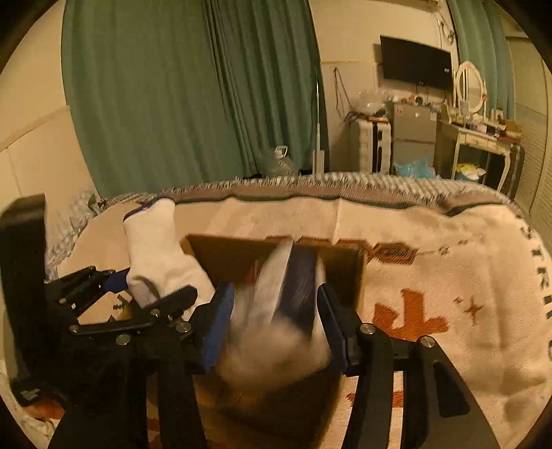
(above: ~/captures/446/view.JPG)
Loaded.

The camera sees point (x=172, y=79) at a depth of 104.3 centimetres.
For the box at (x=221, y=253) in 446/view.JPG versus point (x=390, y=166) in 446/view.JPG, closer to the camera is the box at (x=221, y=253) in 446/view.JPG.
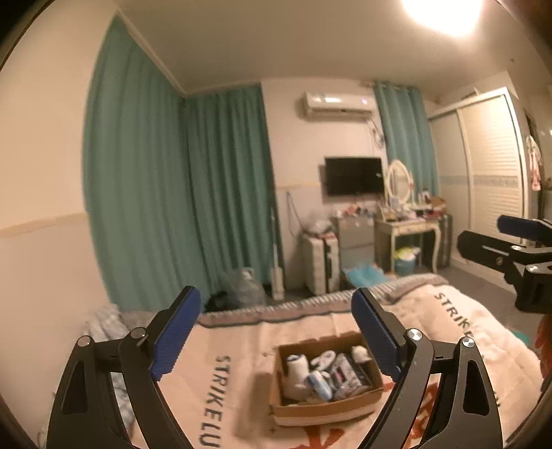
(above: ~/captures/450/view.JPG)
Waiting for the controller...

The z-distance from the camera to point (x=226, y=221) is 234.8 centimetres.
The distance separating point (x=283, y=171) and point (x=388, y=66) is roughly 186.9 centimetres.
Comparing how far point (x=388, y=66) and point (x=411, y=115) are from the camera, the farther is point (x=411, y=115).
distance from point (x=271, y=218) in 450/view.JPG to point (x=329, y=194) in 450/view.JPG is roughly 69.8 centimetres
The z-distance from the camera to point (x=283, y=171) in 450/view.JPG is 226.5 centimetres.
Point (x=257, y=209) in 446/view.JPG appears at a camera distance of 44.6 centimetres.
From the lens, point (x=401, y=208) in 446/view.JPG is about 36.9 centimetres away.
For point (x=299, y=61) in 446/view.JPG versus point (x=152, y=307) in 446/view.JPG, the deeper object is point (x=299, y=61) in 446/view.JPG.
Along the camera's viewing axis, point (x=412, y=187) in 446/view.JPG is 42.7 centimetres out.
